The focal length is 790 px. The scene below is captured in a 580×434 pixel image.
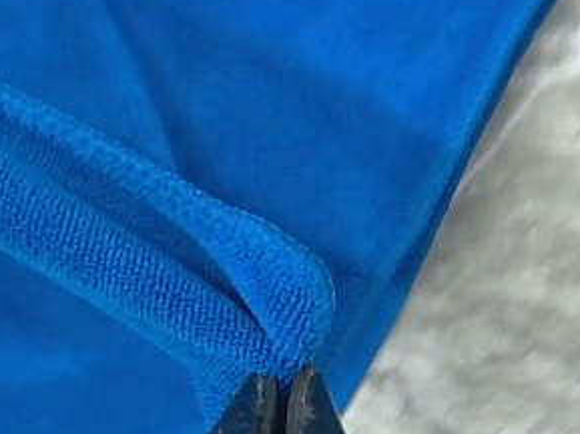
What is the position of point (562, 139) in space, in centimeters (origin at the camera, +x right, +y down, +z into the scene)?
(8.8, -2.5, 25.4)

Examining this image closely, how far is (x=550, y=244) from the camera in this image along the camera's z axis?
25.4 centimetres

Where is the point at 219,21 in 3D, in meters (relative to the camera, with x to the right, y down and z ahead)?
(-0.022, -0.060, 0.251)

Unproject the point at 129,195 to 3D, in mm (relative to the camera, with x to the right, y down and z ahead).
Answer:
(-44, -5, 218)

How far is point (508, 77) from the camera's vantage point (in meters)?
0.253

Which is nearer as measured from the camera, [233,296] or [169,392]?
[233,296]

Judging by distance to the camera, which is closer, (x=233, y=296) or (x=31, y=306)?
(x=233, y=296)

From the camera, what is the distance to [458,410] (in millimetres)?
257

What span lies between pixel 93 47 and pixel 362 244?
4.04 inches

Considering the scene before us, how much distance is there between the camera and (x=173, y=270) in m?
0.194

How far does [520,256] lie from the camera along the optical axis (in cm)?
25.5

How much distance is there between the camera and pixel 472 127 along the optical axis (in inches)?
9.86

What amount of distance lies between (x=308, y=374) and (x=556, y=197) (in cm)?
14.7

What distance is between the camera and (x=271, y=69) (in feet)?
0.820

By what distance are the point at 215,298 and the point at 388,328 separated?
91 millimetres

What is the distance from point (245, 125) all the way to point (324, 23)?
4.0 centimetres

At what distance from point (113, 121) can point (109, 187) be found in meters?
0.031

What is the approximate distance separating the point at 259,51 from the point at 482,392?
13.1 cm

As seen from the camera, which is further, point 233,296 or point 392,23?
point 392,23

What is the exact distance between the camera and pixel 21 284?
0.856 feet

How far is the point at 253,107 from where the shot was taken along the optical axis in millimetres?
250
